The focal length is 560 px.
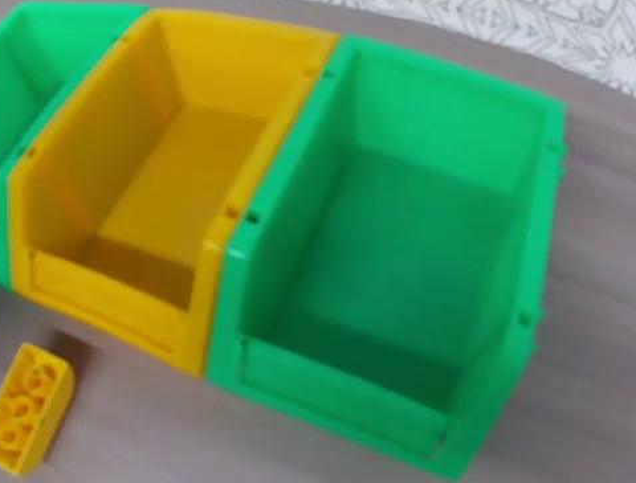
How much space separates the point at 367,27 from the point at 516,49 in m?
0.126

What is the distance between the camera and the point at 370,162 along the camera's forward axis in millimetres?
327

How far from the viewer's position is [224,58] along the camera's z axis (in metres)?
0.312

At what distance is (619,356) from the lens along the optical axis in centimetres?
26.6

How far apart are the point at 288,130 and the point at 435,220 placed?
4.20 inches

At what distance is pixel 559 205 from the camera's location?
315 mm

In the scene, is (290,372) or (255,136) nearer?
(290,372)

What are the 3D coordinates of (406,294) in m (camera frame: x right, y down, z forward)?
(0.046, 0.027, 0.285)

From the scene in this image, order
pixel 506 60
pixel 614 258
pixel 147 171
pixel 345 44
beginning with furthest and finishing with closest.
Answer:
1. pixel 506 60
2. pixel 147 171
3. pixel 614 258
4. pixel 345 44

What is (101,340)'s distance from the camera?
0.281m

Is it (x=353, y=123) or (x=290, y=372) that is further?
(x=353, y=123)

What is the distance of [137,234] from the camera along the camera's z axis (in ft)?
1.010

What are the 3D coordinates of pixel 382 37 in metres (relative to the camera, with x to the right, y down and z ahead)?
(0.049, -0.151, 0.388)

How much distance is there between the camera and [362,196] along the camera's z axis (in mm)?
315

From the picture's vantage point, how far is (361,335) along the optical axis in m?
0.274

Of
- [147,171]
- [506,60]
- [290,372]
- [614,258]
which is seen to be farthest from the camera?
[506,60]

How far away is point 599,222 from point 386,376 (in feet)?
0.553

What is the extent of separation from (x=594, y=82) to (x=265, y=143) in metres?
0.284

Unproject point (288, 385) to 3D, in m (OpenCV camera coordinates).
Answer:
(-0.012, 0.060, 0.225)

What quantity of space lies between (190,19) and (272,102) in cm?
7.2

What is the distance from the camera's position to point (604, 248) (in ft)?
0.985

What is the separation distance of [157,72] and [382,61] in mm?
138

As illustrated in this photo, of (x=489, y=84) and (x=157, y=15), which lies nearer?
(x=489, y=84)
